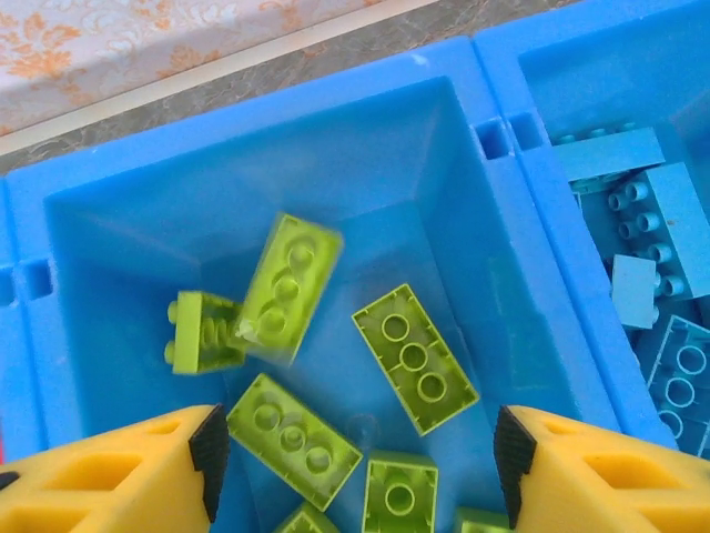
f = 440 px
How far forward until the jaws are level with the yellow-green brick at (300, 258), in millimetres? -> Approx. 112 millimetres.
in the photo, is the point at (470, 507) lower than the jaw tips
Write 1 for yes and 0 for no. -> 1.
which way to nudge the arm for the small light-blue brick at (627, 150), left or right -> That's right.
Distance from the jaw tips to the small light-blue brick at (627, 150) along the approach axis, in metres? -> 0.142 metres or so.
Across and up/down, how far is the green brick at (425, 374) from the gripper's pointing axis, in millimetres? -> You'd move 30 millimetres to the right and 60 millimetres down.
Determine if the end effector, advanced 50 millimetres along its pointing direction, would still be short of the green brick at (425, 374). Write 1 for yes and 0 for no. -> 1
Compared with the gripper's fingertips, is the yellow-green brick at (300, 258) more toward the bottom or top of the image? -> The yellow-green brick at (300, 258) is nearer the top of the image than the gripper's fingertips.
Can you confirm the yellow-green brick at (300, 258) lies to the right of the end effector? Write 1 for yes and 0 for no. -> 0
